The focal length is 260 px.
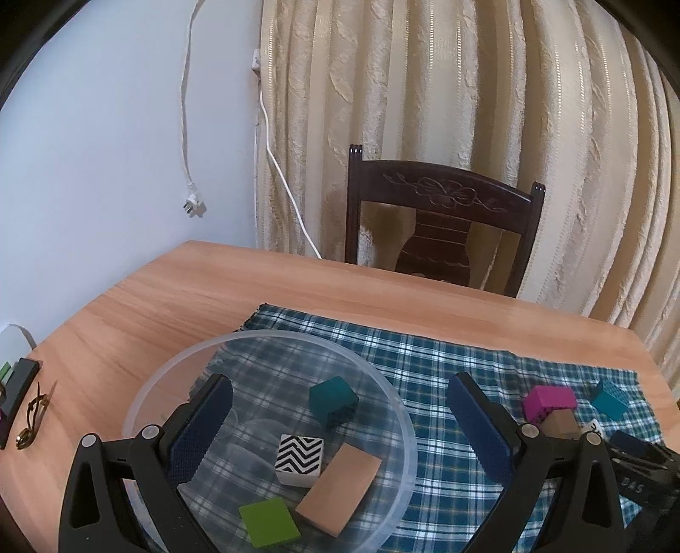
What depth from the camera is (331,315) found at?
334 mm

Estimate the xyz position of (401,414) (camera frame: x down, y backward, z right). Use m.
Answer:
(0.085, -0.178, 0.044)

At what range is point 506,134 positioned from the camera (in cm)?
40.5

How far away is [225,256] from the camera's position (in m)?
0.471

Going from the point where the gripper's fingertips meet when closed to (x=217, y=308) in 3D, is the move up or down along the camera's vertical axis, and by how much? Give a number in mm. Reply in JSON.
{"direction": "up", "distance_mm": 23}

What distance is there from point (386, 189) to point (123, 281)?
54.3cm

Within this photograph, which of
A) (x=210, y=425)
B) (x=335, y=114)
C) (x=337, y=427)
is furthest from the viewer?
(x=335, y=114)

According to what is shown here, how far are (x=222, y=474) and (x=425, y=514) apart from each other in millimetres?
151

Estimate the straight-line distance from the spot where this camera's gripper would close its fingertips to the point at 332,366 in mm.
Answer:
114

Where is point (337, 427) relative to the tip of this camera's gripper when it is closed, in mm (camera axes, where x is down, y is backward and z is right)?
(71, -69, -3)

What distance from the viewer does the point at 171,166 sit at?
0.444 meters

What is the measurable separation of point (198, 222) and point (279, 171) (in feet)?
0.806

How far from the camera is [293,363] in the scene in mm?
257

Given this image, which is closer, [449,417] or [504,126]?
[449,417]

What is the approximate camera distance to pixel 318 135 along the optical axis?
61.0 centimetres

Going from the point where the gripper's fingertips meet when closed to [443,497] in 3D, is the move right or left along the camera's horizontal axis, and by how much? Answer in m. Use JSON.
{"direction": "right", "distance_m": 0.077}

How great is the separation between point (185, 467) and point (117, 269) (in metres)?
0.527

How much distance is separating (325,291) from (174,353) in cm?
22.6

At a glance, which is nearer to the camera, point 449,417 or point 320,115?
point 449,417

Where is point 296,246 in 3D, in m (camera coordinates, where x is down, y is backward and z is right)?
(-0.151, -0.740, -0.129)

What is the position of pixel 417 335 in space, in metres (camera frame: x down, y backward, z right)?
(0.042, -0.299, 0.089)

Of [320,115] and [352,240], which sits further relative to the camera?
[320,115]

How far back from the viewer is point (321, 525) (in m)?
0.108

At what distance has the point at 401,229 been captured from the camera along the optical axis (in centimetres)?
63.5

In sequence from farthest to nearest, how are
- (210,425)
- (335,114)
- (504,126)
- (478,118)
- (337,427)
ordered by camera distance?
(335,114) > (478,118) > (504,126) > (337,427) > (210,425)

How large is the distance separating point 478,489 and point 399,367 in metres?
0.150

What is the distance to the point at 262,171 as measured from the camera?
65.0 cm
